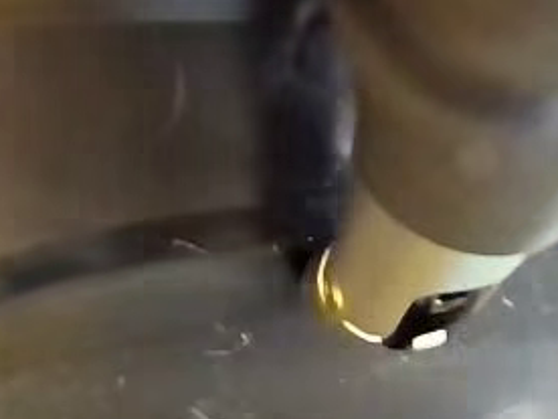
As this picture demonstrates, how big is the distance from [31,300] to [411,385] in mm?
79

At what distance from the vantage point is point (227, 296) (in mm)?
120

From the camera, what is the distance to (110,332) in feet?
0.395

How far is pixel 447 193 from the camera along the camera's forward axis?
7.7cm

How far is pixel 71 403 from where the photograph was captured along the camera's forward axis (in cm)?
12.4

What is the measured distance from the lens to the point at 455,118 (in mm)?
72

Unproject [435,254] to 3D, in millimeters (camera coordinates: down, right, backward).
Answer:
(6, 23, -87)

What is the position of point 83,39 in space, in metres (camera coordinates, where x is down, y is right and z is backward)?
(-0.029, -0.033, -0.105)

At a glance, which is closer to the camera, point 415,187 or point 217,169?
point 415,187

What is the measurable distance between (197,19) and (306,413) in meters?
0.082

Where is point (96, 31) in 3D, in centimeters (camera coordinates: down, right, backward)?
(-3.1, -3.1, -10.4)

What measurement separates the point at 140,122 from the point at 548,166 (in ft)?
0.230

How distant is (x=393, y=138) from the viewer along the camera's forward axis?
77mm

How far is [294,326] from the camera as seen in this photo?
12.3 centimetres

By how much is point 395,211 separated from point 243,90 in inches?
1.58

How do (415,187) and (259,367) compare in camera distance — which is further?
(259,367)

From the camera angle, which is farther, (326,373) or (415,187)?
(326,373)

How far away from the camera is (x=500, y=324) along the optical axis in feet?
0.419

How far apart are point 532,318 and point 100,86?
0.323 feet

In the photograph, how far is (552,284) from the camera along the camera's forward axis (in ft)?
0.413
